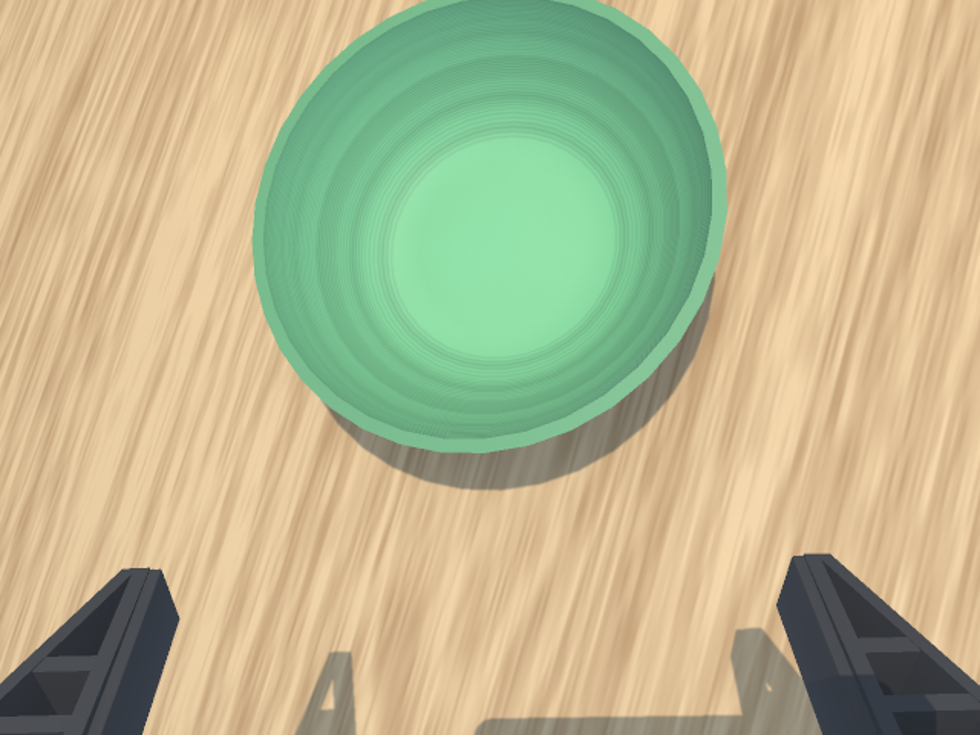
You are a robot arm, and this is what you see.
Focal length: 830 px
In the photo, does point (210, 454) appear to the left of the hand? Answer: yes
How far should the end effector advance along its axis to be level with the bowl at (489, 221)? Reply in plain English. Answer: Still 11.8 cm.
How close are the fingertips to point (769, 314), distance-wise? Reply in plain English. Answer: 11.2 cm, roughly.
